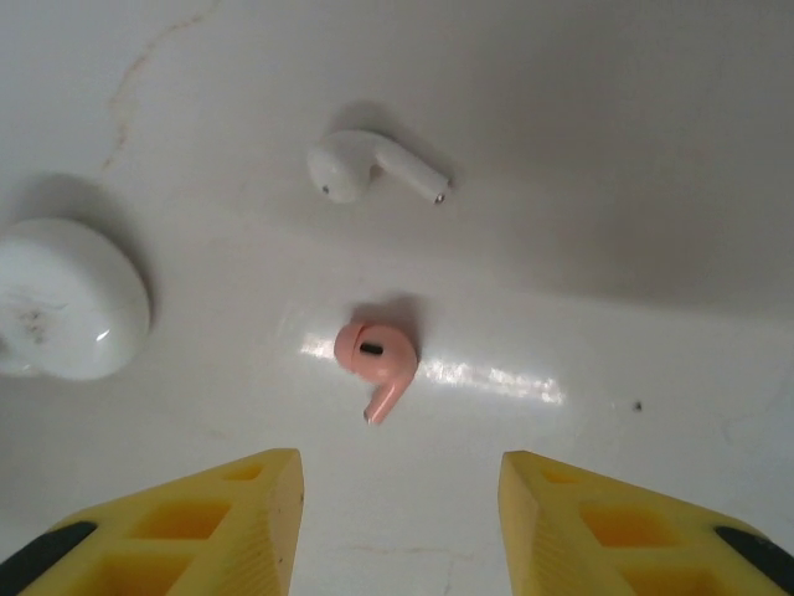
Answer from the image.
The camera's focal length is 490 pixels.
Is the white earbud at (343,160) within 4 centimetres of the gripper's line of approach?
Nope.
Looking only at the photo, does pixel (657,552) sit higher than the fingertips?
Nope.
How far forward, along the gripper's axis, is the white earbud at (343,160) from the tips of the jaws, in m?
About 0.040 metres, forward only.
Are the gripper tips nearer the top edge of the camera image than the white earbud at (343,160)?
Nope.
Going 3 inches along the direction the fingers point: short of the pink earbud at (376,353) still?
Nope.
